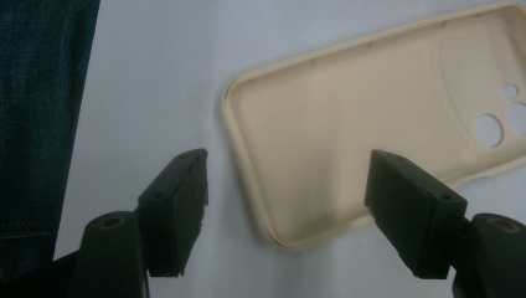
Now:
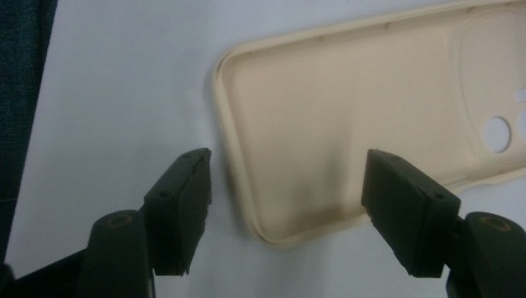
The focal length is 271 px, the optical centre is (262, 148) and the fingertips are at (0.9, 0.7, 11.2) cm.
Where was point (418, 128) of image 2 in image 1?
[411, 130]
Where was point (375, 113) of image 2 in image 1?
[367, 120]
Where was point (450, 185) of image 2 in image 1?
[450, 181]
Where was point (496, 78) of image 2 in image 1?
[479, 80]
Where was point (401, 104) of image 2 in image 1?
[391, 111]
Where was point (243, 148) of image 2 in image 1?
[252, 162]
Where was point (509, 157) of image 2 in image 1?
[504, 149]
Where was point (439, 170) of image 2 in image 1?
[438, 167]
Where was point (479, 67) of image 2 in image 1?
[461, 72]
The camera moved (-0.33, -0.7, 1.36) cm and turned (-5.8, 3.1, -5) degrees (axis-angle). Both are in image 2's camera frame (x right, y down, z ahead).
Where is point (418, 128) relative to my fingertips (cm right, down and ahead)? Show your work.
Same point in image 1: (411, 130)
Lens distortion: small
With the camera's turn undone = (411, 130) rotated by (5.8, -3.1, 5) degrees = (396, 115)
Shift in x = 396 - 418 = -22 px
Pixels from centre = 396 - 262 = 134 px
Depth = (focal length * move right - pixels from centre * move ahead) / shift = (271 * (-0.33) - 134 * 1.36) / (-22) = (-89.43 - 182.24) / (-22) = -271.67 / (-22) = 12.3 cm
Right of the camera = (x - centre x) * depth / focal length = (418 - 262) * 12.3 / 271 = 7.1 cm
Down from the camera = (y - centre y) * depth / focal length = (128 - 148) * 12.3 / 271 = -0.9 cm
From the fingertips = (right, down, depth) - fingertips = (7.1, -0.9, 12.3) - (0.9, 0.7, 11.2) = (6.2, -1.6, 1.1) cm
Between the fingers? no
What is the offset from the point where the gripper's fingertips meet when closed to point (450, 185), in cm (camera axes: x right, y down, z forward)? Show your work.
Same point in image 1: (450, 181)
Lens distortion: small
With the camera's turn undone = (450, 181) rotated by (5.8, -3.1, 5) degrees = (425, 168)
Shift in x = 425 - 450 = -25 px
Pixels from centre = 425 - 262 = 163 px
Depth = (focal length * move right - pixels from centre * move ahead) / shift = (271 * (-0.33) - 163 * 1.36) / (-25) = (-89.43 - 221.68) / (-25) = -311.11 / (-25) = 12.4 cm
Right of the camera = (x - centre x) * depth / focal length = (450 - 262) * 12.4 / 271 = 8.6 cm
Down from the camera = (y - centre y) * depth / focal length = (185 - 148) * 12.4 / 271 = 1.7 cm
From the fingertips = (right, down, depth) - fingertips = (8.6, 1.7, 12.4) - (0.9, 0.7, 11.2) = (7.7, 1.0, 1.2) cm
Between the fingers? no
